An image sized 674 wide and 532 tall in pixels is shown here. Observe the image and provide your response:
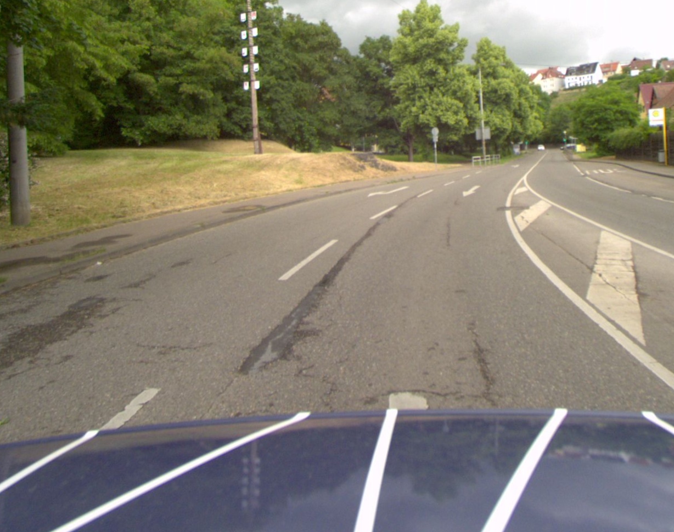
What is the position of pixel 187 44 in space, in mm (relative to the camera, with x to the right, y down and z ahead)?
(-11400, -16797, 37079)

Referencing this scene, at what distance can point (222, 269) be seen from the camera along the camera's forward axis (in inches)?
315

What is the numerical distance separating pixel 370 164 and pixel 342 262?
22969 millimetres

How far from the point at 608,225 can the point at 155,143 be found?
37.7m

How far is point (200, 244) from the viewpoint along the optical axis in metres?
10.4

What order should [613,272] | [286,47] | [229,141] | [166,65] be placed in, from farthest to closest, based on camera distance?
1. [286,47]
2. [229,141]
3. [166,65]
4. [613,272]

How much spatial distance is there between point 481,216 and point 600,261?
5237mm

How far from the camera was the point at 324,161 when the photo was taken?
27.5 m

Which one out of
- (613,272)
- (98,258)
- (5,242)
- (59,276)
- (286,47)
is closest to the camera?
(613,272)

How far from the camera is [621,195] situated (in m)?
16.0

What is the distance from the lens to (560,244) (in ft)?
27.9

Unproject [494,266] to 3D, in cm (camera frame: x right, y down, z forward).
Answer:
(234, 1, 730)

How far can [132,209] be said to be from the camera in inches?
556

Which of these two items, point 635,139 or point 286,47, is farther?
point 286,47

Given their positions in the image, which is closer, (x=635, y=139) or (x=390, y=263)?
(x=390, y=263)

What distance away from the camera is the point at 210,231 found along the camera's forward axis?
11551 millimetres

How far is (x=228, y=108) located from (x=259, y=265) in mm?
38391

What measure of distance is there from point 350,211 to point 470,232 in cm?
496

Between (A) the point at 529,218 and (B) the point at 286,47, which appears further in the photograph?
(B) the point at 286,47

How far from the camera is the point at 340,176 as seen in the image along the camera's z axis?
2618cm

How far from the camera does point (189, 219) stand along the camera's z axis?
1356cm

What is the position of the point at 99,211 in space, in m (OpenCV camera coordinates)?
(-5.99, -1.47, 13.55)

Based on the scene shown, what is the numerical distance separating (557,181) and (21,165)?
68.9 ft
